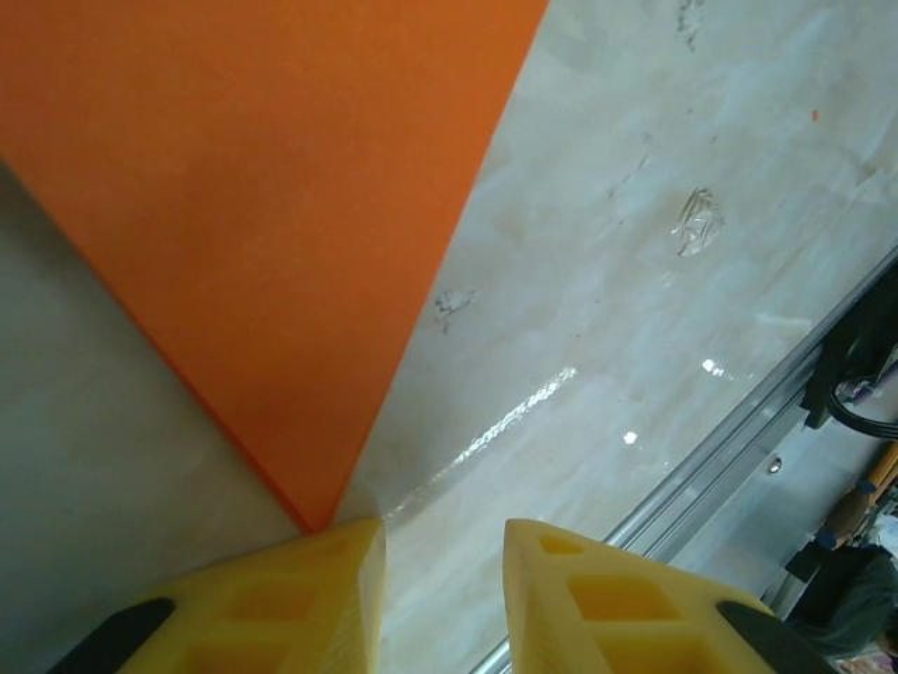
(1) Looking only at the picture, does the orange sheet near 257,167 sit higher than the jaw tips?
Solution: Yes
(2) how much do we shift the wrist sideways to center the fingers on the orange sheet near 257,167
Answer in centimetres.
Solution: Left by 1.8 centimetres
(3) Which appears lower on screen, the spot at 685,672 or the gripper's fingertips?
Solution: The spot at 685,672
